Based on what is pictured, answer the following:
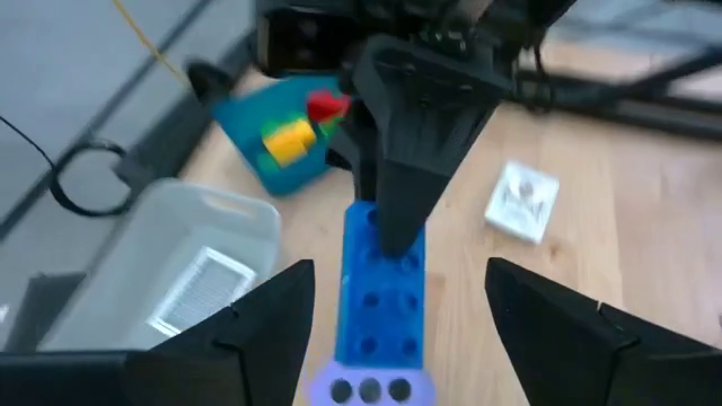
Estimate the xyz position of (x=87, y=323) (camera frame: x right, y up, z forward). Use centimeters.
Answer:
(-24.2, -10.2, 31.6)

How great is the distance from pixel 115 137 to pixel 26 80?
26.25 inches

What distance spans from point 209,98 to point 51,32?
224.1 centimetres

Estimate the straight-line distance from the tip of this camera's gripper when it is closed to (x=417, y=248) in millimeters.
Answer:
43

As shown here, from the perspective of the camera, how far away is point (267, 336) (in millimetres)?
69

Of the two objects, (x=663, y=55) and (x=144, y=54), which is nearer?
(x=663, y=55)

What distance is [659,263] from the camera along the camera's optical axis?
1.333 feet

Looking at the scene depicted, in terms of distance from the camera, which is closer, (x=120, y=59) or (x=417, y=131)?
(x=417, y=131)

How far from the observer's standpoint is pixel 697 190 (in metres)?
0.46

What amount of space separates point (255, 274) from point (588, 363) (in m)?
0.35

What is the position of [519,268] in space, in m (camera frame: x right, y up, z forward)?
(0.041, -0.016, 0.095)

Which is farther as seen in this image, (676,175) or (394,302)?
(676,175)

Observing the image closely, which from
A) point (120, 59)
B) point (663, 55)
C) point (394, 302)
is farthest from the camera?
point (120, 59)

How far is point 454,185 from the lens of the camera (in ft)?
1.51

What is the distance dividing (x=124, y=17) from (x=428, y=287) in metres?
2.44

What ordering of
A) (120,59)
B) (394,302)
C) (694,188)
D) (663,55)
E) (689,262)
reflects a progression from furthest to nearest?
(120,59), (663,55), (694,188), (689,262), (394,302)

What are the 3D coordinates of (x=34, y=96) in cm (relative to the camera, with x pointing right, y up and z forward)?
(-157.4, 52.8, 172.8)

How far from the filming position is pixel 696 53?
16.83 inches

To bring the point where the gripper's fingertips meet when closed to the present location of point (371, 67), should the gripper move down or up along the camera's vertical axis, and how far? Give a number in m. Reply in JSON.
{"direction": "up", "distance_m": 0.073}

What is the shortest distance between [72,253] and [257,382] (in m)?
1.62

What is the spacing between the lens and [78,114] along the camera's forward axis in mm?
1672

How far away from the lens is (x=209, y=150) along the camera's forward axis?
0.48 meters

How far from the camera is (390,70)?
0.14 m

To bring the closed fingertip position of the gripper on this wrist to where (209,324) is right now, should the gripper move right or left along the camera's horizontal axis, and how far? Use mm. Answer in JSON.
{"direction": "left", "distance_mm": 38}

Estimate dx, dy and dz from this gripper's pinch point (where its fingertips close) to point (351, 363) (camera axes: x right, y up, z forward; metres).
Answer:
(-0.015, -0.038, 0.022)

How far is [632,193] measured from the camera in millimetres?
455

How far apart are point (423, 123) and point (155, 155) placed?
0.85m
